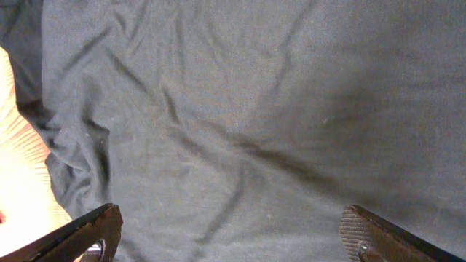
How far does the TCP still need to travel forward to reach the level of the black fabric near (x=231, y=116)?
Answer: Roughly 12.7cm.
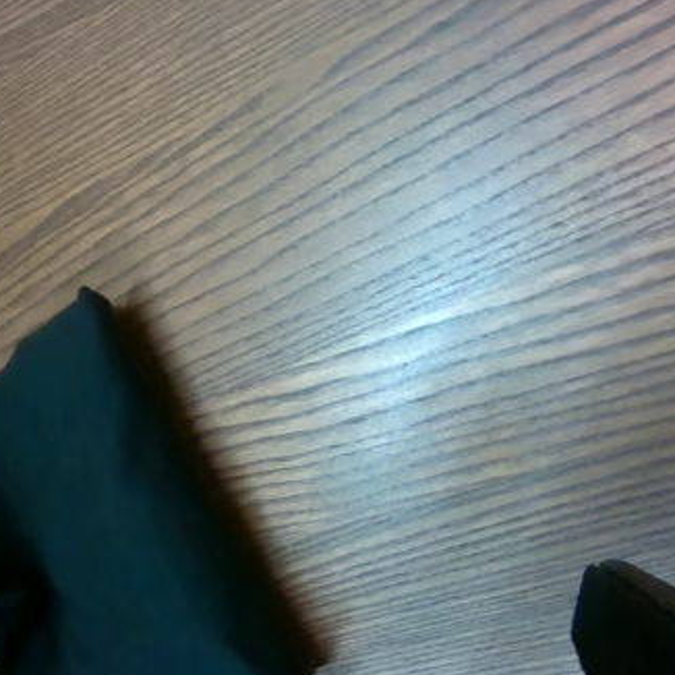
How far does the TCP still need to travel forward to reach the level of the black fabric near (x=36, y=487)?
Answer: Roughly 19.2cm.
